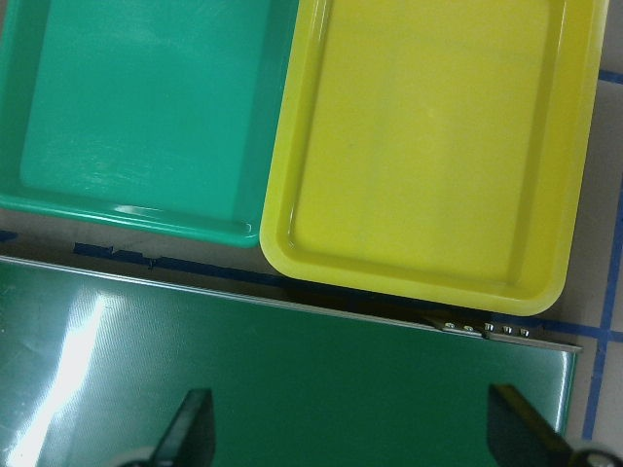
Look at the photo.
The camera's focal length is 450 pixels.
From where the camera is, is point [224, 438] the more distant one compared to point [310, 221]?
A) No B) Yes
A
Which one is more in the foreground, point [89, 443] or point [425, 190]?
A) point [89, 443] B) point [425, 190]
A
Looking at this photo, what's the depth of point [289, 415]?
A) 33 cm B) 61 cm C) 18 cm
A
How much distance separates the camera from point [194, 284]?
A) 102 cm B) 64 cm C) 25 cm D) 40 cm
D
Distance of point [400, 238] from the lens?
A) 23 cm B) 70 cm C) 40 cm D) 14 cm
C
